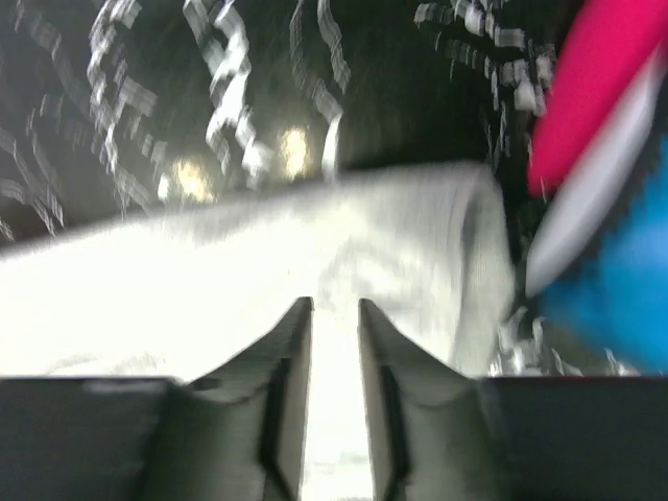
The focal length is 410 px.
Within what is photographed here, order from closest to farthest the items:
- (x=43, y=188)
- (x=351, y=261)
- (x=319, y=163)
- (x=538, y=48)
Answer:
(x=538, y=48) → (x=319, y=163) → (x=351, y=261) → (x=43, y=188)

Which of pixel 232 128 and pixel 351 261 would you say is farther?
pixel 351 261

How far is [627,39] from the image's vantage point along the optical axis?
0.114 metres

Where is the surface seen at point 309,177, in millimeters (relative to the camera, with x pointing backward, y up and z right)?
(-194, 36, -14)

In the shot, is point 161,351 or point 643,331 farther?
point 161,351

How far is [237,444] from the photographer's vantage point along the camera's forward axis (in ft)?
0.172

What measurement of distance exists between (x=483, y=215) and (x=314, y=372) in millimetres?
140

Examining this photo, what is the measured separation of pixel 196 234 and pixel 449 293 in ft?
0.456

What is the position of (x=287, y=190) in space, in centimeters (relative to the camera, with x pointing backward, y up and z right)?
(-20.0, 3.1, -2.5)

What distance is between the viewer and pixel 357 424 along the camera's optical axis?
26.8 cm

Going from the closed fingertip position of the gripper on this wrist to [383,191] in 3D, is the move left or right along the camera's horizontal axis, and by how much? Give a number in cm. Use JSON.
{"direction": "right", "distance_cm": 2.3}

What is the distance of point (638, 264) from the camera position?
11.8 cm

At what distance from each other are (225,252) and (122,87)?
95 millimetres

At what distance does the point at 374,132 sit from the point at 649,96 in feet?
0.319

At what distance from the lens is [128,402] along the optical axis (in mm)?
34

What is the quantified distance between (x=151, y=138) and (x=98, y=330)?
0.160m

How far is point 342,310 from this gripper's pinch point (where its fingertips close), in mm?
78

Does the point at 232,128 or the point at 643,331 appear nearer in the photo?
the point at 643,331

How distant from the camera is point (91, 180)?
22.4cm

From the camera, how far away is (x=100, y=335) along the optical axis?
0.291 m

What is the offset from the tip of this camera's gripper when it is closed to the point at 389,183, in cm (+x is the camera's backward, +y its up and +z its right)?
(-3.7, 5.2, 2.5)

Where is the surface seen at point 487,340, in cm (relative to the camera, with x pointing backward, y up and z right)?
(-21.5, -4.5, 7.9)

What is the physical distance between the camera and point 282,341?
101 millimetres

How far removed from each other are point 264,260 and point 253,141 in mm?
65

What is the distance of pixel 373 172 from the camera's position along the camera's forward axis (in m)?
0.186

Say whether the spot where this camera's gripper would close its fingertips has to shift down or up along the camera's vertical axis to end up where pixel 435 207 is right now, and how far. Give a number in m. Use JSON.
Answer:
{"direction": "up", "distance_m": 0.041}

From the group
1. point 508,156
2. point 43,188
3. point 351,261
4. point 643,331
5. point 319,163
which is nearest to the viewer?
point 643,331
